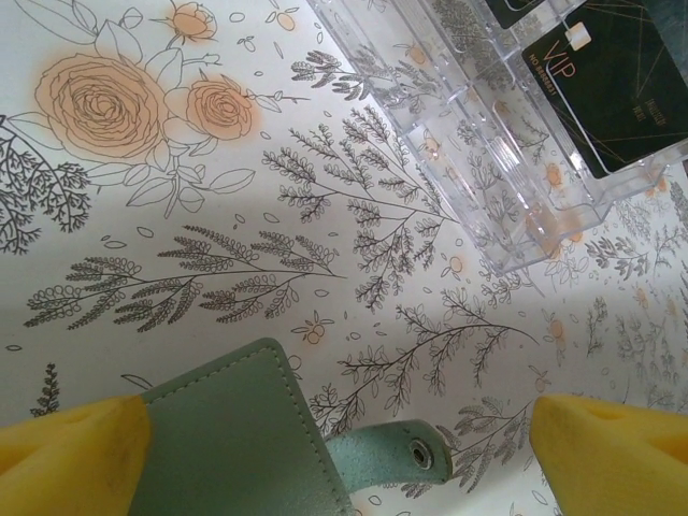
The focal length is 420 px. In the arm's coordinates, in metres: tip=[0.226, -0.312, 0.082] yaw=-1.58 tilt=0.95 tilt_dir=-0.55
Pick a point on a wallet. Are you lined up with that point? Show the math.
Wallet: pixel (240, 448)
Spot straight below the gripper: (298, 410)
Gap right in the image ~ -0.015 m
Gap up in the image ~ -0.009 m
Image right, in the arm's axes = (cos(yaw), sin(yaw)) = (cos(-1.58), sin(-1.58)) = (-0.009, -1.000)
Image up, in the arm's axes = (-sin(yaw), cos(yaw)) = (1.000, -0.009)
Move = gap right * image right + gap up * image up = -0.015 * (-0.009, -1.000) + (-0.009) * (1.000, -0.009) = (-0.009, 0.015) m
Target = tip + move = (0.226, -0.312) + (-0.009, 0.015) = (0.217, -0.297) m
Length of the move = sqrt((-0.009)**2 + 0.015**2) = 0.017 m
Lined up (within 0.02 m)? 0.017 < 0.02, so yes
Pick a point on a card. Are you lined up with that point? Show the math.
Card: pixel (607, 74)
Spot straight below the gripper: (298, 410)
Gap right in the image ~ 0.153 m
Gap up in the image ~ 0.159 m
Image right, in the arm's axes = (cos(yaw), sin(yaw)) = (cos(-1.58), sin(-1.58)) = (-0.009, -1.000)
Image up, in the arm's axes = (-sin(yaw), cos(yaw)) = (1.000, -0.009)
Move = gap right * image right + gap up * image up = 0.153 * (-0.009, -1.000) + 0.159 * (1.000, -0.009) = (0.158, -0.154) m
Target = tip + move = (0.226, -0.312) + (0.158, -0.154) = (0.384, -0.466) m
Length of the move = sqrt(0.158**2 + (-0.154)**2) = 0.221 m
Lined up (within 0.02 m)? 0.221 >= 0.02, so no
